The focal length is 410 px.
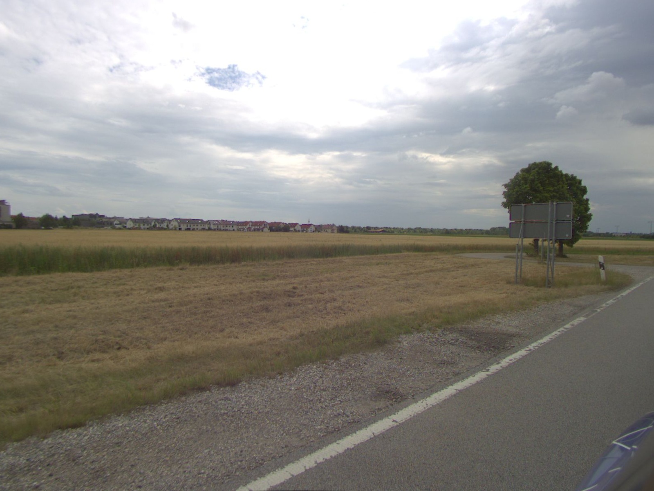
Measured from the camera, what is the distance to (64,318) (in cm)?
708

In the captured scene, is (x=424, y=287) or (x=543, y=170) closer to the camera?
(x=424, y=287)

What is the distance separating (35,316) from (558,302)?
11.1 meters

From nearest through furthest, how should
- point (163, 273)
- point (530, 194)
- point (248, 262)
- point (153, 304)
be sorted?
point (153, 304), point (163, 273), point (248, 262), point (530, 194)

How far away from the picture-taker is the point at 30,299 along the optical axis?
29.4 ft

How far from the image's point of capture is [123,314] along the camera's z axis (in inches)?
303

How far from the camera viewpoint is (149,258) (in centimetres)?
1788

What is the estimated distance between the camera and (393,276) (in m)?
16.0

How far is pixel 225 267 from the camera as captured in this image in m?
17.5

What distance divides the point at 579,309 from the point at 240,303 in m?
7.48

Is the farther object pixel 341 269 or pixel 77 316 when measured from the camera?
pixel 341 269

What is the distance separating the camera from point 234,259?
71.9ft

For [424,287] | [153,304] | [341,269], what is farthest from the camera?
[341,269]

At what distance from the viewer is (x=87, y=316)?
23.9 ft

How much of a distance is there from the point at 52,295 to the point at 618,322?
12.2 m

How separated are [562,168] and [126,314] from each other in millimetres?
39366

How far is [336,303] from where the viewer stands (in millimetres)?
9611

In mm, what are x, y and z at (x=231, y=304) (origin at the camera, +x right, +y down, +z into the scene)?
(-2131, 1263, 8918)

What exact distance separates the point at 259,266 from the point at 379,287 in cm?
801

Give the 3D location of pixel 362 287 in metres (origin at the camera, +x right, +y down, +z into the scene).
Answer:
(1.10, 1.29, 13.00)

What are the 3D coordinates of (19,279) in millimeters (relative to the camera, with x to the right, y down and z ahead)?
(-9285, 995, 11644)

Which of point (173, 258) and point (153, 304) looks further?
point (173, 258)

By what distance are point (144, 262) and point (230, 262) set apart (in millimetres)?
4492
